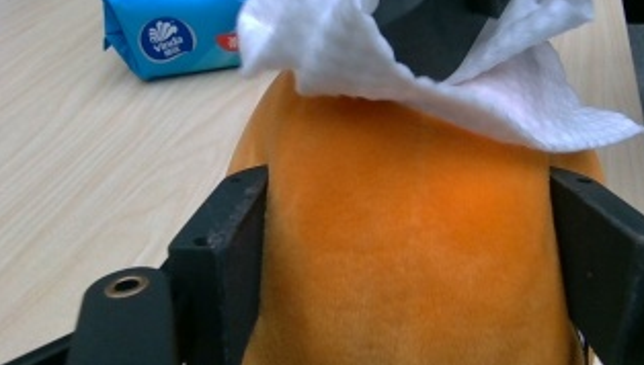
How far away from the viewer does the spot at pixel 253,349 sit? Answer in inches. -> around 3.3 in
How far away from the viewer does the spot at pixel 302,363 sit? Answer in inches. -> around 3.0 in
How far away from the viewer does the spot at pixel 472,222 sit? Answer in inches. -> around 3.0 in
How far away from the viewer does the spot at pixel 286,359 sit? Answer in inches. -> around 3.1 in
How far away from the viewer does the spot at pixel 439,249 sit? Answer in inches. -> around 2.9 in
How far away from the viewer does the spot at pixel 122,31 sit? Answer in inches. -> around 11.7 in
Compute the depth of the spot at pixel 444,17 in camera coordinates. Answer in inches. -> around 2.9 in
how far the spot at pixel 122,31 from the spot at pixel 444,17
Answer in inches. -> around 11.0 in
